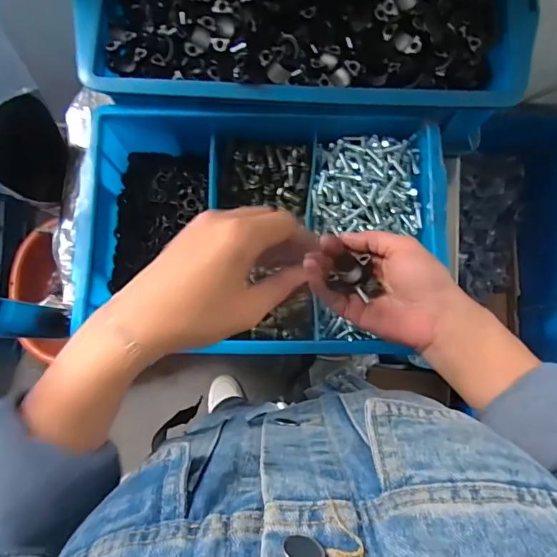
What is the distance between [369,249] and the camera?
1.285 ft

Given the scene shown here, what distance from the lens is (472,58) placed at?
1.473ft

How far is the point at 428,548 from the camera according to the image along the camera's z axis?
165mm

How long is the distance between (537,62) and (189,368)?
1248mm

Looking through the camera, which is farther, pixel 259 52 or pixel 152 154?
pixel 152 154

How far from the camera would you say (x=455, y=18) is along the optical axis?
0.461 metres

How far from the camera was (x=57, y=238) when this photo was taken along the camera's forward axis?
53.4cm

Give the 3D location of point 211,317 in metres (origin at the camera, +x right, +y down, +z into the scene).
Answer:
(-0.040, 0.023, 0.272)

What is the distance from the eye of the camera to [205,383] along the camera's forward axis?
1.416 metres

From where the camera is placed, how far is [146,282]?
0.272 meters

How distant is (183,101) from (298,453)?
14.66 inches

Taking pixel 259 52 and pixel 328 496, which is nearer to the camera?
pixel 328 496

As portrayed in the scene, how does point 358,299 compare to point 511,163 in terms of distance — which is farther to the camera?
point 511,163

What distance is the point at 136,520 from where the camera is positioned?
200 millimetres

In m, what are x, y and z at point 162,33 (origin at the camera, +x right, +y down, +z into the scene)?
(-0.114, -0.239, 0.453)

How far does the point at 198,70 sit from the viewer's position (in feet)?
1.504

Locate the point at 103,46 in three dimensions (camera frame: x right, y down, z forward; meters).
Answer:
(-0.173, -0.230, 0.458)

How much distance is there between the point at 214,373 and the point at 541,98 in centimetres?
116.1

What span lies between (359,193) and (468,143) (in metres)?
0.158

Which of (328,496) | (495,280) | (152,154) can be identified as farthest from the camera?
(495,280)

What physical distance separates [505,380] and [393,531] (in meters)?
0.201

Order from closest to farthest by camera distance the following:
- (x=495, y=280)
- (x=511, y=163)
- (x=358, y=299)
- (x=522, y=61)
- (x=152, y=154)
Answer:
(x=358, y=299) < (x=522, y=61) < (x=152, y=154) < (x=511, y=163) < (x=495, y=280)

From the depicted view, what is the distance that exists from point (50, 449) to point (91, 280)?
0.657 ft
